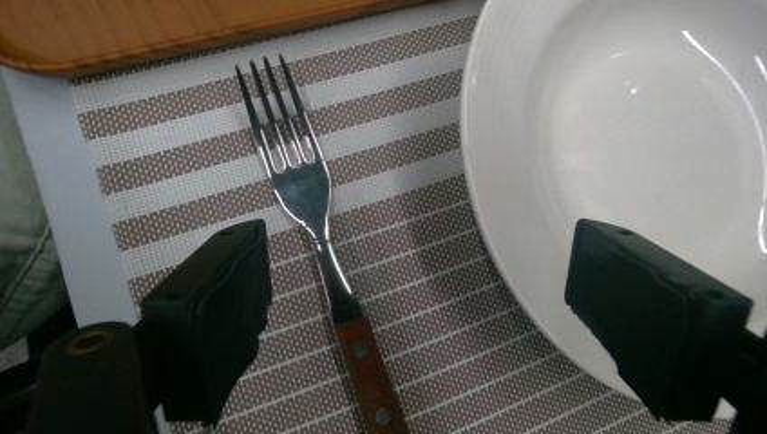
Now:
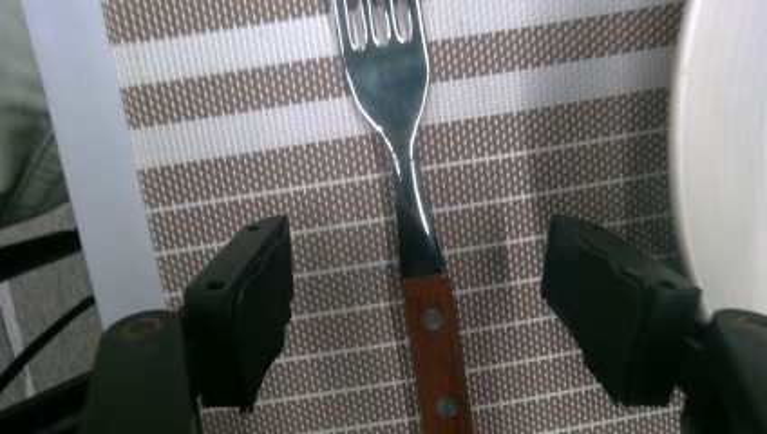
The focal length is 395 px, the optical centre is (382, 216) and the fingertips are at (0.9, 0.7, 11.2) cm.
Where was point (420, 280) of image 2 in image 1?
[347, 323]
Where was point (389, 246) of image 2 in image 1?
[323, 304]
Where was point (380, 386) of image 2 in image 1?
[334, 414]
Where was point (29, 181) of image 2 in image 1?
[2, 315]
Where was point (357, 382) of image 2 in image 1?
[315, 415]
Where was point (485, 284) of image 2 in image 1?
[389, 322]
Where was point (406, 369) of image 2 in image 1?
[351, 396]
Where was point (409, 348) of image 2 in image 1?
[350, 378]
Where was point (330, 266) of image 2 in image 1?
[281, 327]
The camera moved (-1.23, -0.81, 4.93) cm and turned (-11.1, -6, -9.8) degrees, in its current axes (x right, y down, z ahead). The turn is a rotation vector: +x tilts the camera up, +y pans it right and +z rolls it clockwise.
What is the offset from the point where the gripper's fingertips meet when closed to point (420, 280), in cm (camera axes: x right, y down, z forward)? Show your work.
Same point in image 1: (347, 323)
Lens distortion: small
With the camera's turn undone = (347, 323) rotated by (11.1, 6, 9.8) degrees = (378, 240)
Parallax in x = 378 - 420 = -42 px
Pixels from centre = 378 - 382 = -4 px
Depth = (focal length * move right - pixels from centre * move ahead) / parallax = (395 * (-1.23) - (-4) * 4.93) / (-42) = (-485.85 - (-19.72)) / (-42) = -466.13 / (-42) = 11.1 cm
Right of the camera = (x - centre x) * depth / focal length = (420 - 382) * 11.1 / 395 = 1.1 cm
Down from the camera = (y - centre y) * depth / focal length = (280 - 216) * 11.1 / 395 = 1.8 cm
Offset = (right, down, depth) - fingertips = (1.1, 1.8, 11.1) - (0.9, 0.7, 11.2) = (0.2, 1.1, -0.1) cm
Between the fingers? maybe
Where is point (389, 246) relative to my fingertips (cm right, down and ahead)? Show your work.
Same point in image 1: (323, 304)
Lens distortion: small
With the camera's turn undone = (323, 304) rotated by (11.1, 6, 9.8) degrees = (358, 218)
Parallax in x = 358 - 389 = -31 px
Pixels from centre = 358 - 382 = -24 px
Depth = (focal length * move right - pixels from centre * move ahead) / parallax = (395 * (-1.23) - (-24) * 4.93) / (-31) = (-485.85 - (-118.32)) / (-31) = -367.53 / (-31) = 11.9 cm
Right of the camera = (x - centre x) * depth / focal length = (389 - 382) * 11.9 / 395 = 0.2 cm
Down from the camera = (y - centre y) * depth / focal length = (246 - 216) * 11.9 / 395 = 0.9 cm
Offset = (right, down, depth) - fingertips = (0.2, 0.9, 11.9) - (0.9, 0.7, 11.2) = (-0.7, 0.2, 0.7) cm
Between the fingers? maybe
